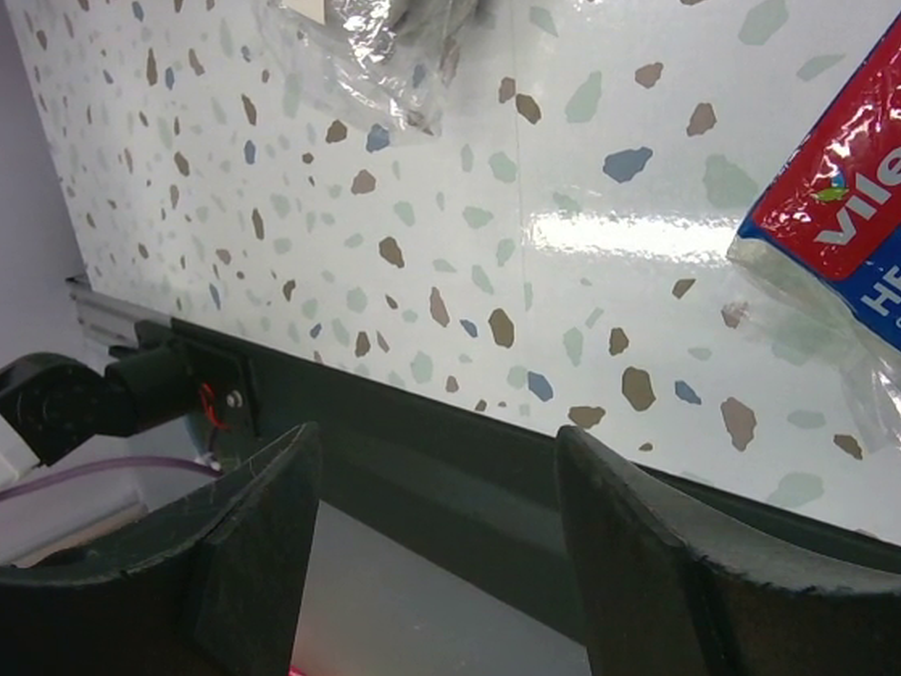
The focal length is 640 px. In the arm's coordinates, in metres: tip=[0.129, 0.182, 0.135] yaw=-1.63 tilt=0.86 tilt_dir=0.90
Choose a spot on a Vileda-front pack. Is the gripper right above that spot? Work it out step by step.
Vileda-front pack: pixel (843, 234)
Going straight down, the gripper lands at: (681, 308)
Gap right in the image ~ 0.060 m
Gap up in the image ~ 0.048 m
Image right, in the arm's axes = (cos(yaw), sin(yaw)) = (cos(-1.63), sin(-1.63)) = (-0.059, -0.998)
Image up, in the arm's axes = (-sin(yaw), cos(yaw)) = (0.998, -0.059)
Move = gap right * image right + gap up * image up = 0.060 * (-0.059, -0.998) + 0.048 * (0.998, -0.059) = (0.044, -0.063) m
Target = tip + move = (0.129, 0.182) + (0.044, -0.063) = (0.173, 0.119) m
Distance to move = sqrt(0.044**2 + (-0.063)**2) = 0.077 m
Lined up (within 0.02 m)? 0.077 >= 0.02, so no
